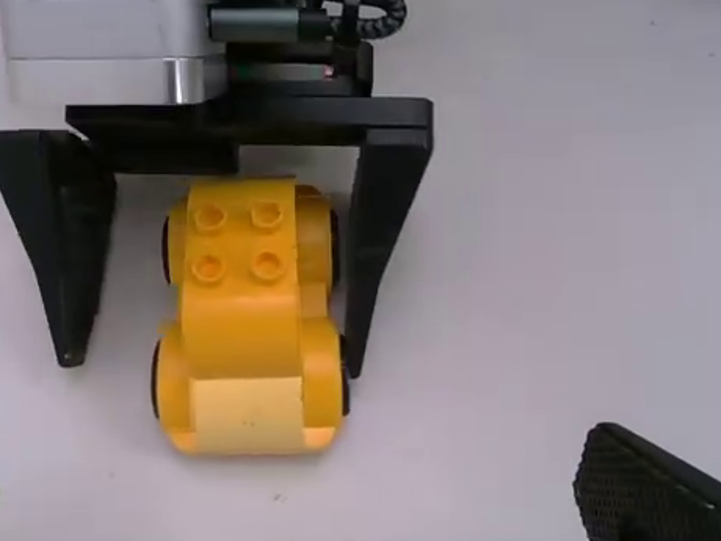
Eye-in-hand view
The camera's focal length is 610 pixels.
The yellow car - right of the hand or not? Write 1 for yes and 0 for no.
0

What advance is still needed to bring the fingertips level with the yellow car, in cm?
7.3 cm

